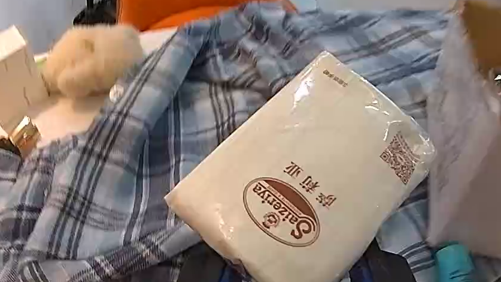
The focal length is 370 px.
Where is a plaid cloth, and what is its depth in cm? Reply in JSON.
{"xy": [69, 221], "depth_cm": 16.4}
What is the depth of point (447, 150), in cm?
18.6
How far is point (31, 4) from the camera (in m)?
1.050
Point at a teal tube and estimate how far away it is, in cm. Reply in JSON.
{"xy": [458, 269], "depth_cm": 16.4}
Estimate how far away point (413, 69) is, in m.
0.302
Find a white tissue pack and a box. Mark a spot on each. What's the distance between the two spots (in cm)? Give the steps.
White tissue pack: pixel (302, 179), depth ≈ 9.7 cm
Box: pixel (476, 155), depth ≈ 14.1 cm
Offset in the image plane ≈ 7.4 cm
Depth offset = 14.1 - 9.7 = 4.4 cm
Total distance = √(offset in the image plane² + depth offset²) = √(7.4² + 4.4²) = 8.6 cm
